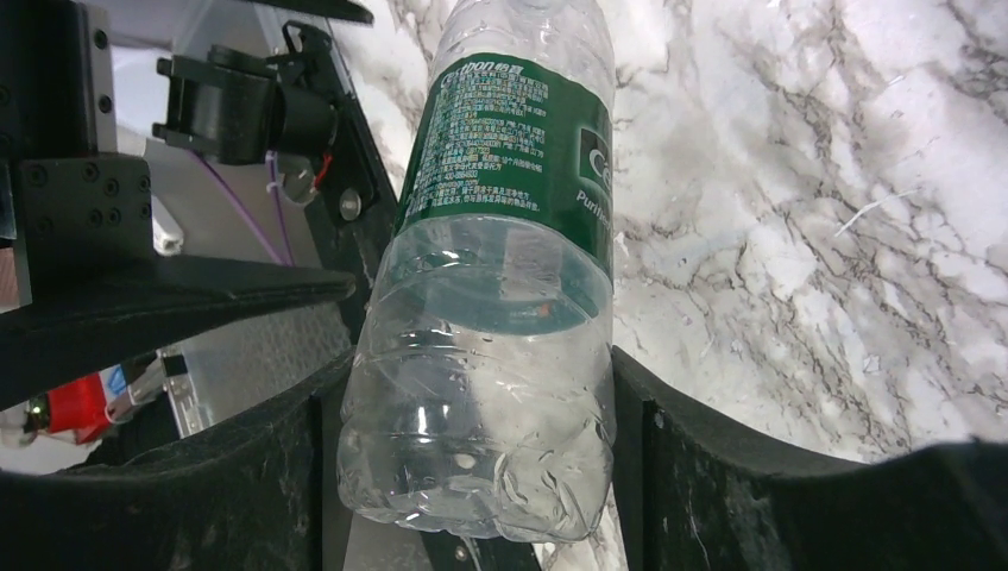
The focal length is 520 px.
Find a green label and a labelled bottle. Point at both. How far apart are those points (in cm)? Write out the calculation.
Green label: pixel (509, 159), depth ≈ 12.1 cm
Labelled bottle: pixel (477, 434), depth ≈ 9.7 cm
Offset in the image plane ≈ 5.8 cm
Depth offset = 12.1 - 9.7 = 2.4 cm
Distance = √(offset in the image plane² + depth offset²) = √(5.8² + 2.4²) = 6.3 cm
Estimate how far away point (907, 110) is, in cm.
25.7
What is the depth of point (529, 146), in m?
0.124
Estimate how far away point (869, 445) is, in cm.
27.9
